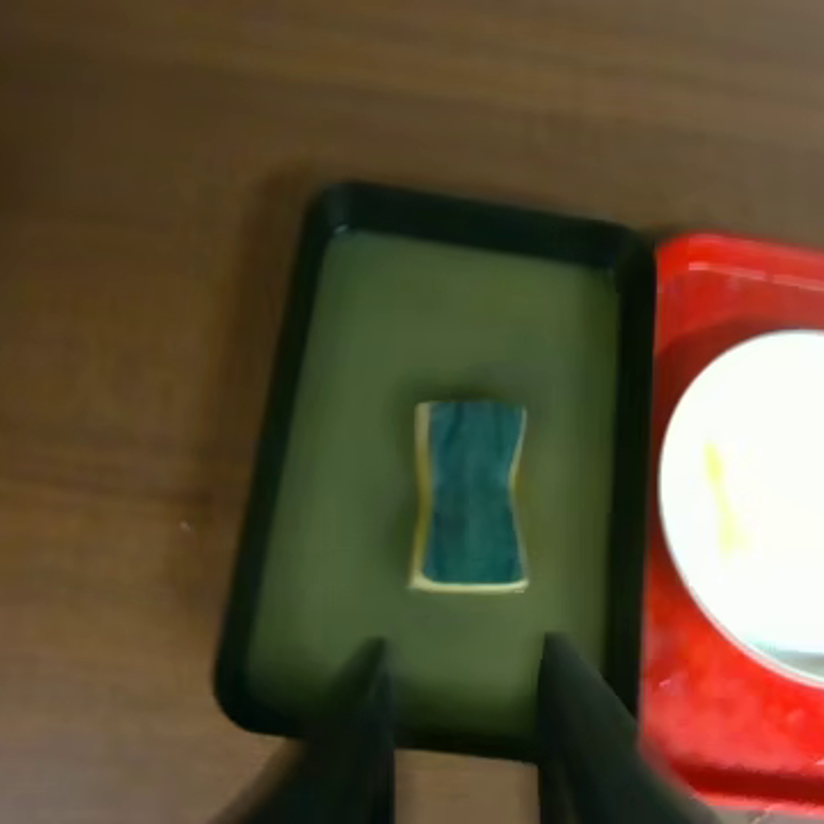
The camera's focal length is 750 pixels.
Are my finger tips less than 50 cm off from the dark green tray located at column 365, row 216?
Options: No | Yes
Yes
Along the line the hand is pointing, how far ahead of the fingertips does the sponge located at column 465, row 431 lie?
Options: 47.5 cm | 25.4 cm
25.4 cm
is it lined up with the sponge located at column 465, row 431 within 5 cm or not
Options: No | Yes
No
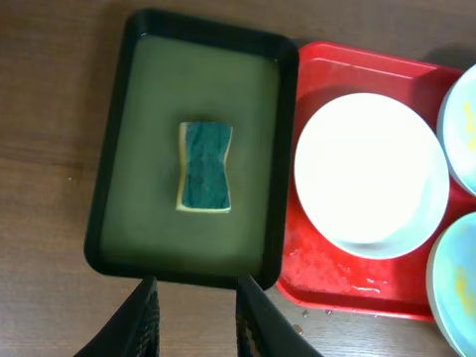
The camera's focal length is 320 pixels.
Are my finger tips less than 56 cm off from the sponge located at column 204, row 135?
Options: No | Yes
Yes
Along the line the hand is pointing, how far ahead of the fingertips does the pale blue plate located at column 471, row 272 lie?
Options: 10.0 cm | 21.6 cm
21.6 cm
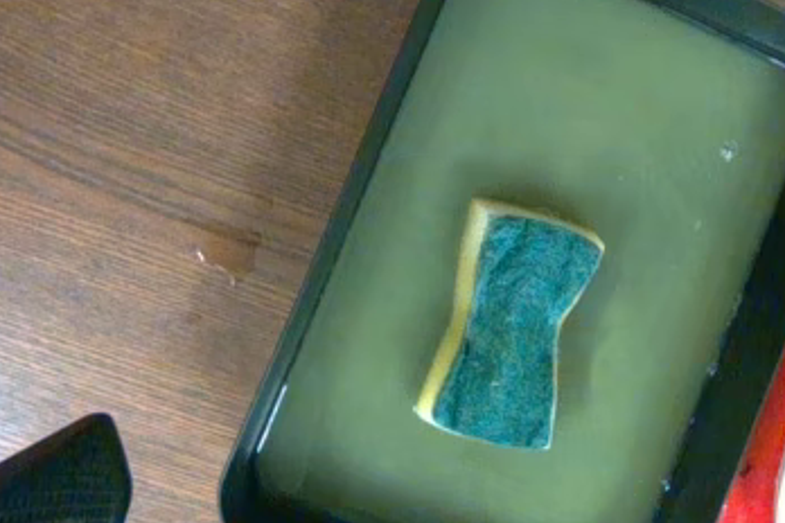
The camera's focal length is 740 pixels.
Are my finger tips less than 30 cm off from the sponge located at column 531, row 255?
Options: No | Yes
Yes
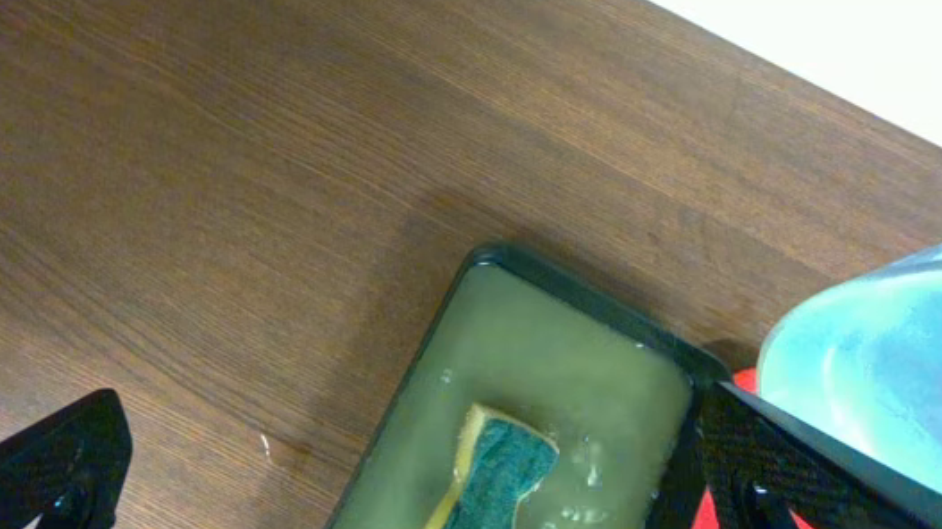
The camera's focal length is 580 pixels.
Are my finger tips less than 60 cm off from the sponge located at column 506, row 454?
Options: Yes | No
Yes
